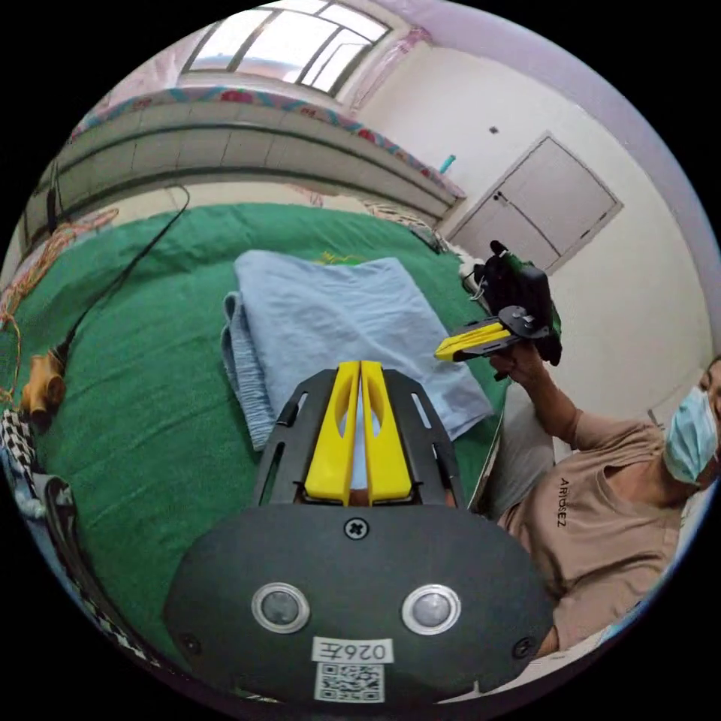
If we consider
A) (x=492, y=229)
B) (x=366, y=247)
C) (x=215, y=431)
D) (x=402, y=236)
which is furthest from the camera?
(x=492, y=229)

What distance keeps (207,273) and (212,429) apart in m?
0.27

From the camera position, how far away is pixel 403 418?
87 mm

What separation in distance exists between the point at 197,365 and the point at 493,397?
0.64m

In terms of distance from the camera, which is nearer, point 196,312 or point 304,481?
point 304,481

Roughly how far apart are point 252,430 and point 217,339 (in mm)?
147

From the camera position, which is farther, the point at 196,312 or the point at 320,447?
the point at 196,312

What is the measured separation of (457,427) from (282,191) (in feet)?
2.81

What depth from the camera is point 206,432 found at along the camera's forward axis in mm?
192

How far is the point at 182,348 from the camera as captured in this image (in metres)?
0.21

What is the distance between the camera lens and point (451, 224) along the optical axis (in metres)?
2.23

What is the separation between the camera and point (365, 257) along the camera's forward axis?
53.2 centimetres

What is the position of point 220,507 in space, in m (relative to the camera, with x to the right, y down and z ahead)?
(-0.151, 0.147, 0.162)

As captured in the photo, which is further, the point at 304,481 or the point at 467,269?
the point at 467,269

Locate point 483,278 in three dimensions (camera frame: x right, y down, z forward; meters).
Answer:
(0.530, -0.394, 0.806)

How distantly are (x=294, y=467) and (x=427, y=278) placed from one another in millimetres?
722

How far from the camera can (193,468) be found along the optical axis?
0.17 metres

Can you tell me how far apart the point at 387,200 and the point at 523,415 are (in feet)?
6.42

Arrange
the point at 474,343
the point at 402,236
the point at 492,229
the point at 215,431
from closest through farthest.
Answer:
the point at 215,431 → the point at 474,343 → the point at 402,236 → the point at 492,229

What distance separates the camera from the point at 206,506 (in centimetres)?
15.5

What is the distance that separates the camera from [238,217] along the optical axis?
356 mm

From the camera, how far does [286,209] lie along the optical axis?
451 mm

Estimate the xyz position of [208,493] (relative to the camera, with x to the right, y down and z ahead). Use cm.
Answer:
(-16.4, 13.3, 16.3)
